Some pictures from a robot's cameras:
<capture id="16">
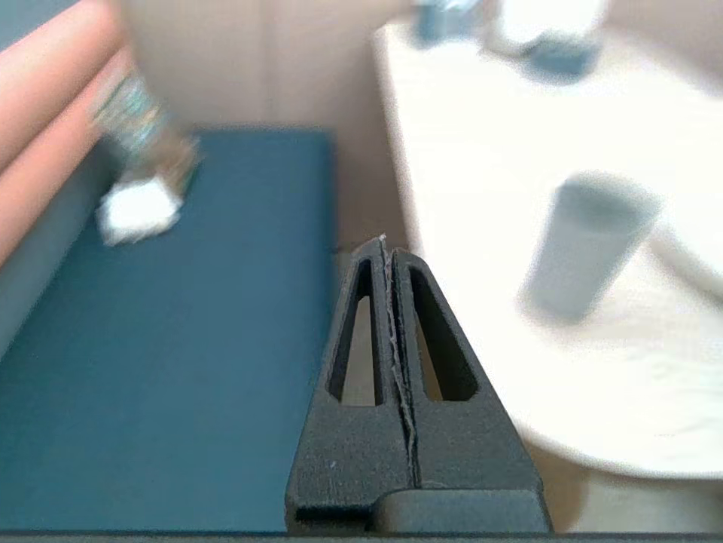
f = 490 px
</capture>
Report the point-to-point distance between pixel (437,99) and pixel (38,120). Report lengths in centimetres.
69

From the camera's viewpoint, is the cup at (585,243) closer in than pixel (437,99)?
yes

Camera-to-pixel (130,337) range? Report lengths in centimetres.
84

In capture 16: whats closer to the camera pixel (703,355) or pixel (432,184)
pixel (703,355)

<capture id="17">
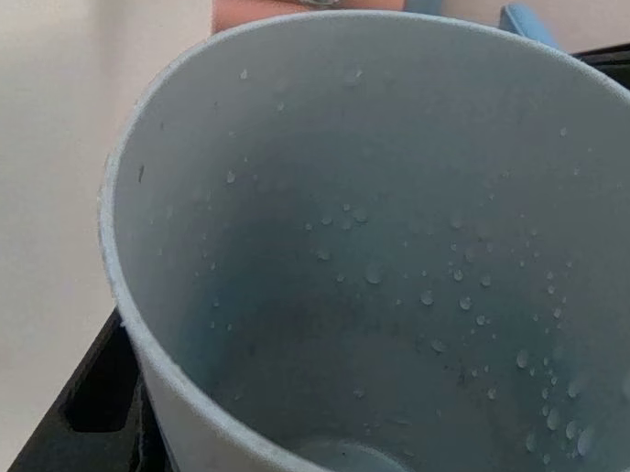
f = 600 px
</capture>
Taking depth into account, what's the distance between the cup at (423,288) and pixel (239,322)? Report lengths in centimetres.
4

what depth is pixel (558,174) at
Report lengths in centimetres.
10

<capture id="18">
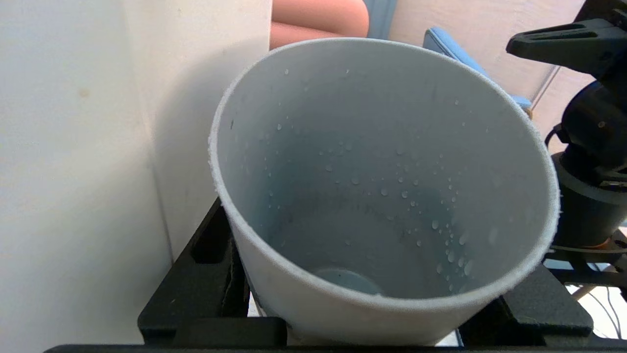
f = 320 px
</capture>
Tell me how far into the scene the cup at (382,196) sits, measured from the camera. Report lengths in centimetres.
14

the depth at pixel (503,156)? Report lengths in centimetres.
9

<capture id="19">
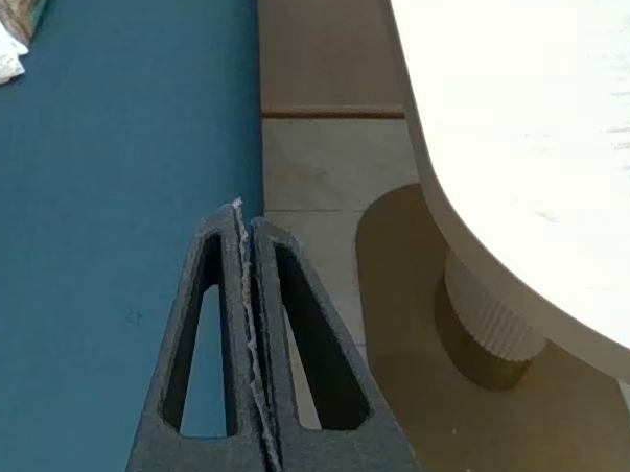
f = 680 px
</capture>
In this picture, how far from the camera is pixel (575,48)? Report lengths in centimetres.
49

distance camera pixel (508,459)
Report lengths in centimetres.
116

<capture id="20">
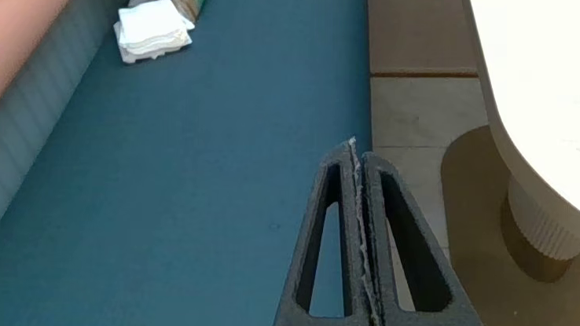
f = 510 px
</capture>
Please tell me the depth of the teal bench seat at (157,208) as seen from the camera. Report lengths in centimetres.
77

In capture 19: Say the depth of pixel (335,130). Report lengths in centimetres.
180

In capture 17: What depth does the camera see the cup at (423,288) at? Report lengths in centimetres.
13

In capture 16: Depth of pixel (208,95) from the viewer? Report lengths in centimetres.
145

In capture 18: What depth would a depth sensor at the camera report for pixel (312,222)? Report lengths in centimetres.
15

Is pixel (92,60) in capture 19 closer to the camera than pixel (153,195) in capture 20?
no

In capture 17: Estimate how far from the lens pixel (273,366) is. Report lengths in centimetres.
15

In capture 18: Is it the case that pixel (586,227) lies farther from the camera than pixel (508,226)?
yes

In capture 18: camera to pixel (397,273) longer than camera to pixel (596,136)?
no

